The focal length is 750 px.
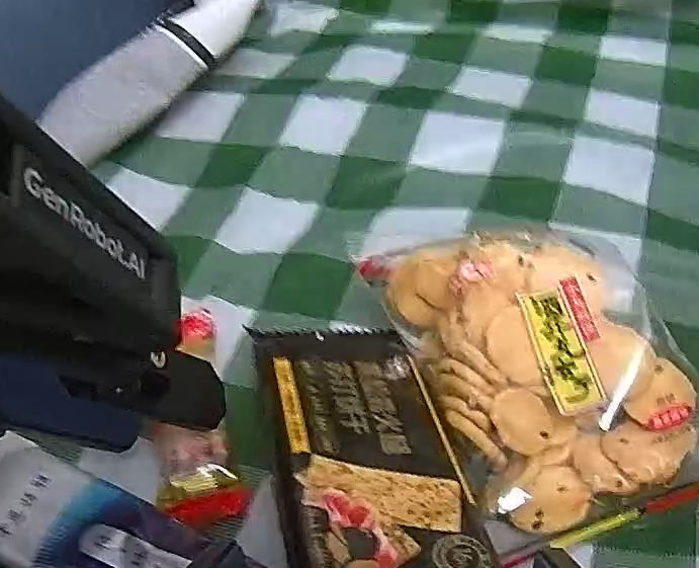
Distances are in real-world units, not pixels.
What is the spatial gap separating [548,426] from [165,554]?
108 millimetres

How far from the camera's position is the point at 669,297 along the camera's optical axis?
0.240 metres

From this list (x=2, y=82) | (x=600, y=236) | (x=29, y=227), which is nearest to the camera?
(x=29, y=227)

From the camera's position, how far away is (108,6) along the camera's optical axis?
0.350 metres

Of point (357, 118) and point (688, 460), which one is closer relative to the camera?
point (688, 460)

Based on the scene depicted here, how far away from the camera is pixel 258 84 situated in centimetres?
35.4

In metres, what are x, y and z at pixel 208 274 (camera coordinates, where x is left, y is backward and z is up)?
(0.051, -0.274, 0.004)

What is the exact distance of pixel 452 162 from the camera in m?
0.301

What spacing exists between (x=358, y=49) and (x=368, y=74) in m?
0.030

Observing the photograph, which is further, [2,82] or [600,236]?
[2,82]

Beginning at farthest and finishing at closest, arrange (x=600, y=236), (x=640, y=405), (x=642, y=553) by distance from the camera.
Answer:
(x=600, y=236), (x=640, y=405), (x=642, y=553)

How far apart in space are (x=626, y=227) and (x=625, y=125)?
0.253 feet

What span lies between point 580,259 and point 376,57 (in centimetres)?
18.9

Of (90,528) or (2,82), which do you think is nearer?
(90,528)

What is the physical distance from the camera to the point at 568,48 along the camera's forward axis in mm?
367

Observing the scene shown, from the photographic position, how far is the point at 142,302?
138mm

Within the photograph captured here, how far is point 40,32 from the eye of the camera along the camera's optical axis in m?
0.312

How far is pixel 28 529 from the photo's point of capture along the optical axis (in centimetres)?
19.7

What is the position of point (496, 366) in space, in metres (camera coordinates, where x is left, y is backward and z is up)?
(-0.041, -0.207, -0.022)

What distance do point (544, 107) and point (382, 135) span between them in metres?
0.076

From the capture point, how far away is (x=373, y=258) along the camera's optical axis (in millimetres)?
248

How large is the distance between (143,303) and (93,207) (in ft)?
0.073

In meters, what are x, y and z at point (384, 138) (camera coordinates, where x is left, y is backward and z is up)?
(-0.014, -0.316, 0.062)
